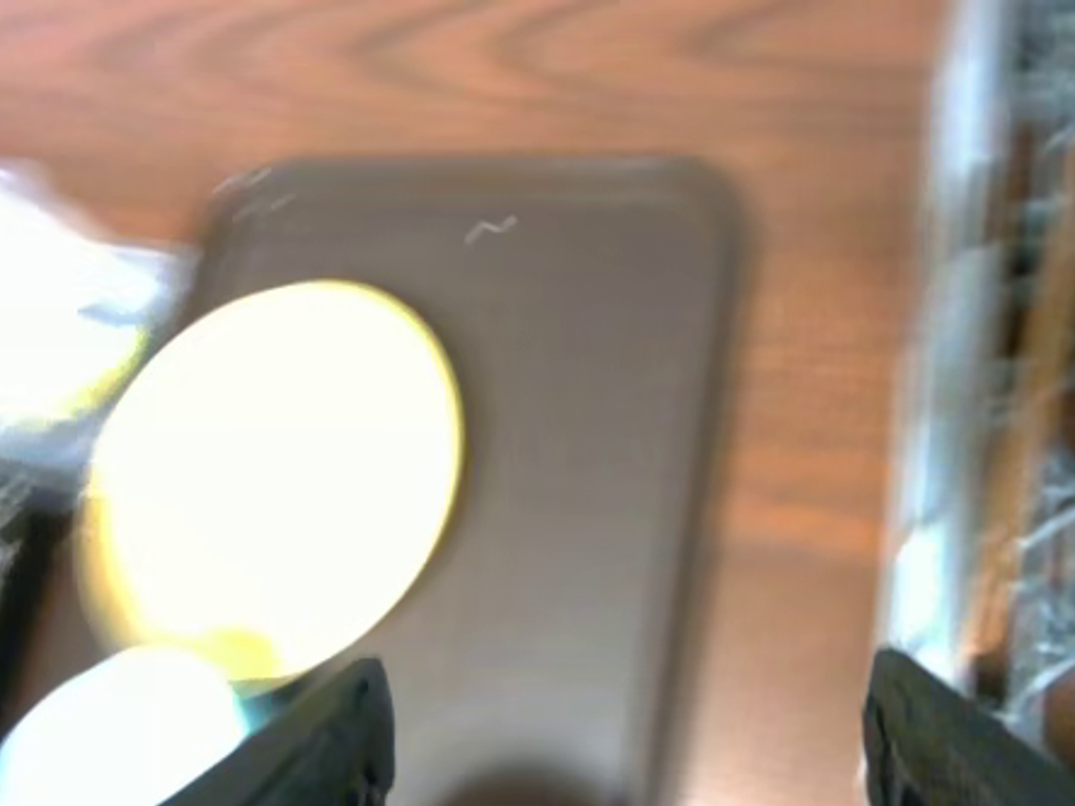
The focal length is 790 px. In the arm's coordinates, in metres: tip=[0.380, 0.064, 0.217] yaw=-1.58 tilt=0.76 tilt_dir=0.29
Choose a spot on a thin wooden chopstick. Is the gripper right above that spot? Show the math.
Thin wooden chopstick: at (1044, 364)
Where the gripper would land: (769, 686)
Offset right in the picture ≈ 0.110 m
Offset up in the picture ≈ 0.118 m
Picture right, in the arm's axes = (cos(yaw), sin(yaw)) = (cos(-1.58), sin(-1.58)) = (-0.009, -1.000)
Picture up, in the arm's axes = (-sin(yaw), cos(yaw)) = (1.000, -0.009)
Move = offset right × picture right + offset up × picture up = 0.110 × (-0.009, -1.000) + 0.118 × (1.000, -0.009) = (0.117, -0.111) m
New position = tip + move = (0.380, 0.064) + (0.117, -0.111) = (0.497, -0.047) m
Distance to move = √(0.117² + (-0.111)²) = 0.161 m
Lined up (within 0.02 m)? 0.161 ≥ 0.02, so no
